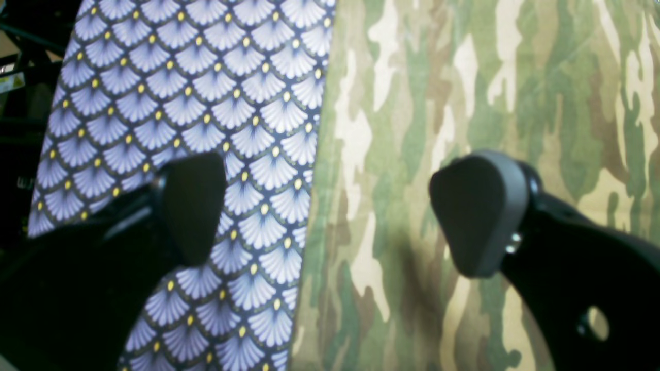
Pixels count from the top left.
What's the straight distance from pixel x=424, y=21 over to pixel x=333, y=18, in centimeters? About 6.3 cm apart.
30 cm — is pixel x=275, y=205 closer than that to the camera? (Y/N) Y
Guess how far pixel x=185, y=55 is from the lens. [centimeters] Looks like 21.1 cm.
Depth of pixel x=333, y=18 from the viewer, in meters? Pixel x=333, y=18 sits about 0.198 m away.
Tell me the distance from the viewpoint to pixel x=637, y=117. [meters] I'd say 0.162 m.
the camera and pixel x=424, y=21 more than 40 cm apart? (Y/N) N
